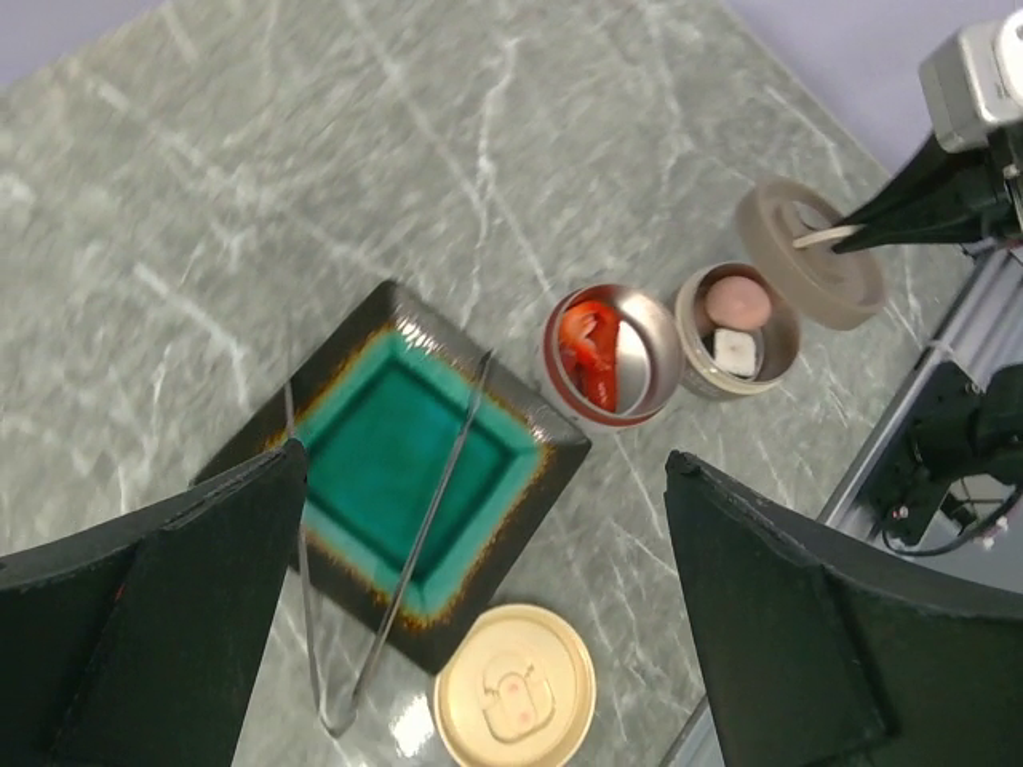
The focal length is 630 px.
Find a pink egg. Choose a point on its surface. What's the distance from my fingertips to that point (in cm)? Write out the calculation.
Where the fingertips would meet: pixel (484, 462), depth ≈ 14.9 cm
Pink egg: pixel (737, 302), depth ≈ 53.5 cm
Ahead = object depth − fingertip depth = 53.5 − 14.9 = 38.6 cm
Right of the fingertips ≈ 20.2 cm
Down from the fingertips ≈ -9.0 cm
Distance = √(ahead² + right² + down²) = √(38.6² + 20.2² + (-9.0)²) = 44.5 cm
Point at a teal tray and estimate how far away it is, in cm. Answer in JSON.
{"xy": [386, 390], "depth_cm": 46.7}
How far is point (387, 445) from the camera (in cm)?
45.9
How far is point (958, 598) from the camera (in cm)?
6.7
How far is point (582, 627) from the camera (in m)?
0.475
